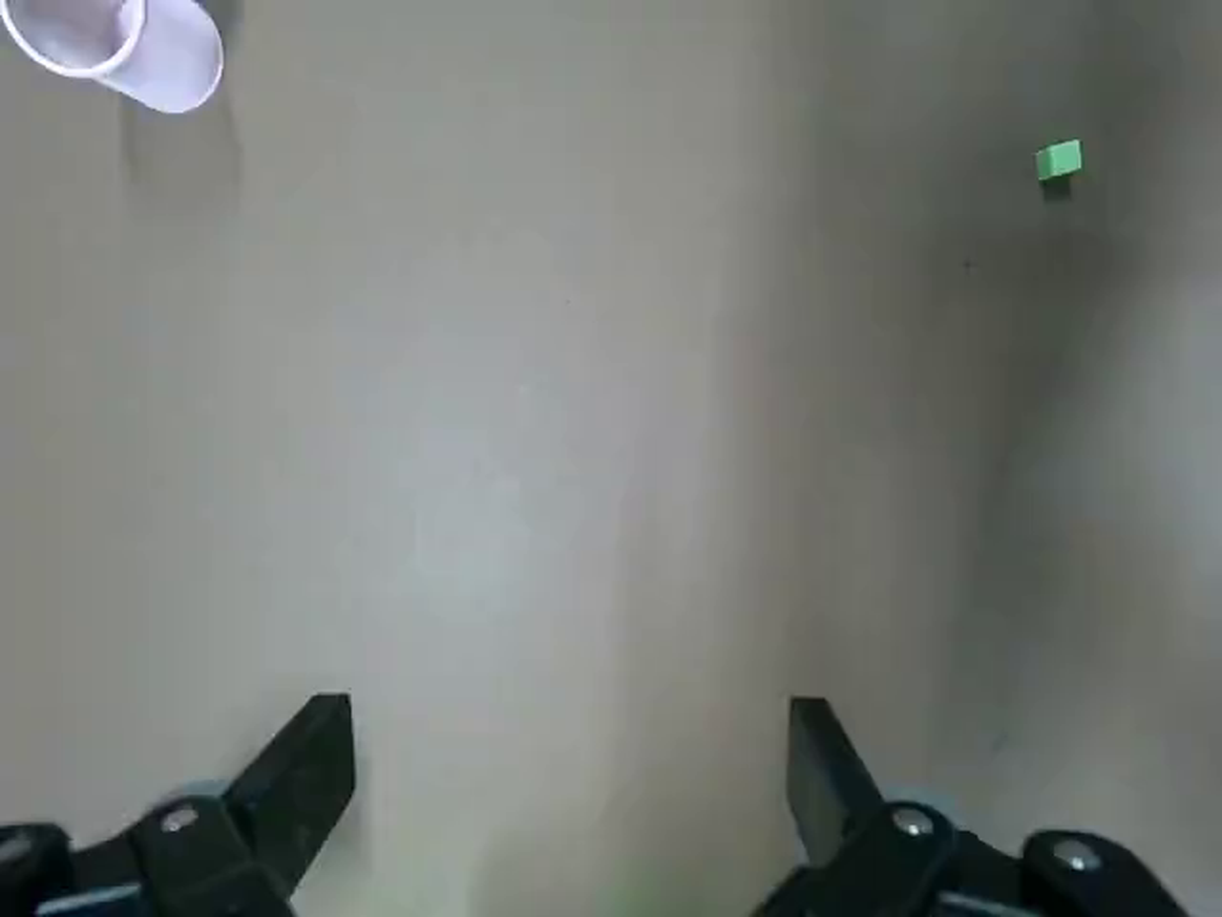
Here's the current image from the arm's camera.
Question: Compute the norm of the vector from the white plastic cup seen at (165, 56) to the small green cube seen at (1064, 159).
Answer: 62.0 cm

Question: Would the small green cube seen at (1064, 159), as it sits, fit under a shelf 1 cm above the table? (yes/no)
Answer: no

